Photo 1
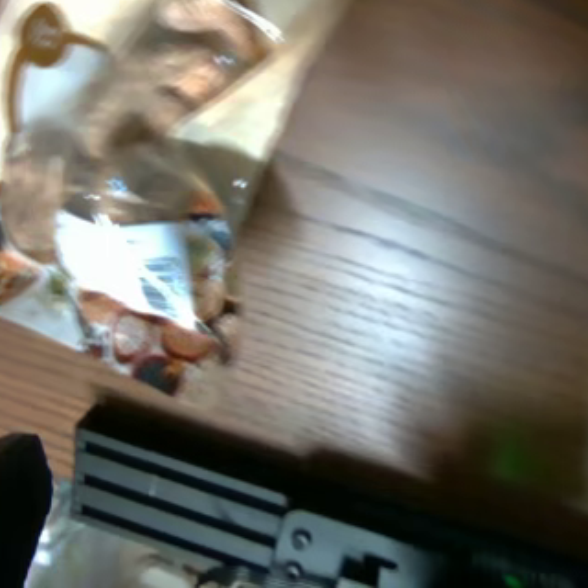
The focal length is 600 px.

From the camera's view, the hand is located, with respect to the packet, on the right.
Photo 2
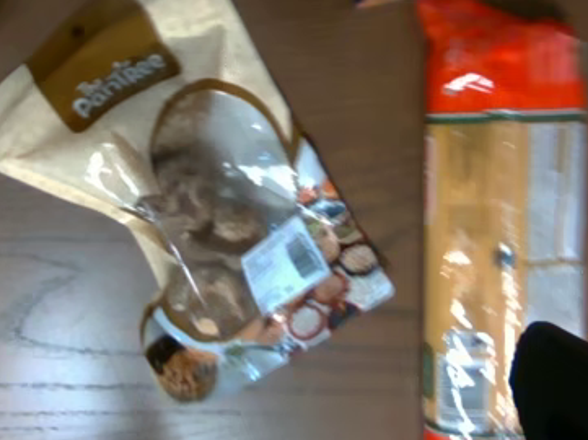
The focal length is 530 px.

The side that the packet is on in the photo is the left.
